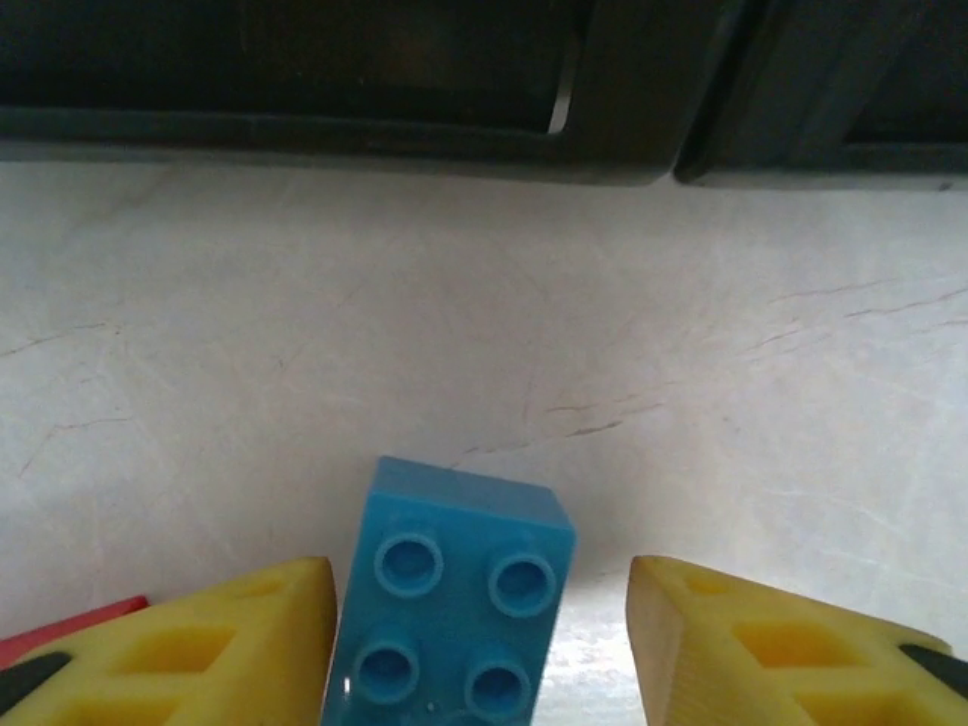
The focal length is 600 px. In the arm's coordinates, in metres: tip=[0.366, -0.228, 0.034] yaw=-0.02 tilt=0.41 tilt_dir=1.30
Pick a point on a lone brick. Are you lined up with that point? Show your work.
Lone brick: pixel (454, 560)
Where the gripper would land: (480, 589)
Error right in the picture ≈ -0.005 m
Error up in the picture ≈ 0.008 m
Picture right, in the arm's axes = (cos(yaw), sin(yaw)) = (cos(-0.02), sin(-0.02)) = (1.000, -0.020)
Picture up, in the arm's axes = (-sin(yaw), cos(yaw)) = (0.020, 1.000)
Move = error right × picture right + error up × picture up = -0.005 × (1.000, -0.020) + 0.008 × (0.020, 1.000) = (-0.005, 0.008) m
Goal = tip + move = (0.366, -0.228) + (-0.005, 0.008) = (0.361, -0.220) m
Length of the move = √((-0.005)² + 0.008²) = 0.009 m
Lined up (within 0.02 m)? 0.009 < 0.02, so yes
